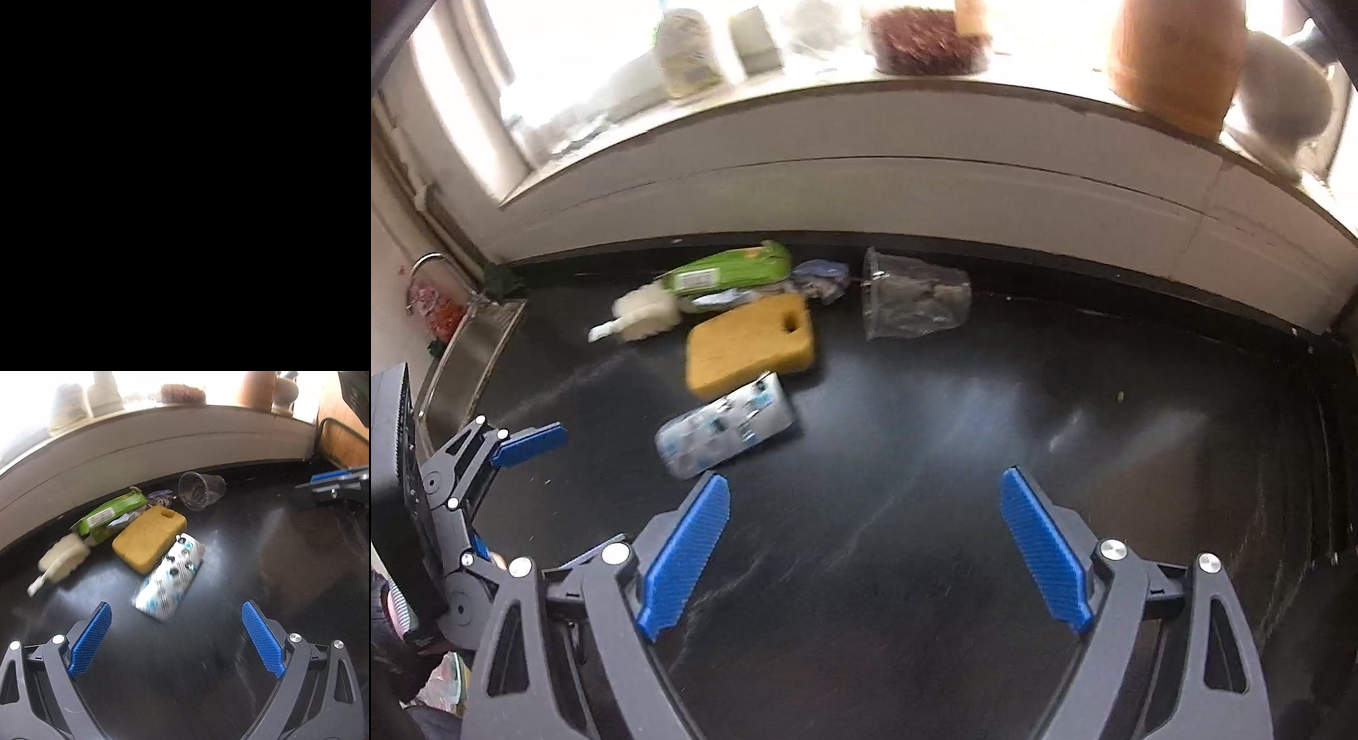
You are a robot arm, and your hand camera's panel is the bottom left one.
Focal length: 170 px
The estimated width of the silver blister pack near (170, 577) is 1.9 inches.
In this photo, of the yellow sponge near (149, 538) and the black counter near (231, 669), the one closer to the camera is the black counter.
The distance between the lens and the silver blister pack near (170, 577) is 8.0 inches.
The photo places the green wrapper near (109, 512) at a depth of 9.0 inches.
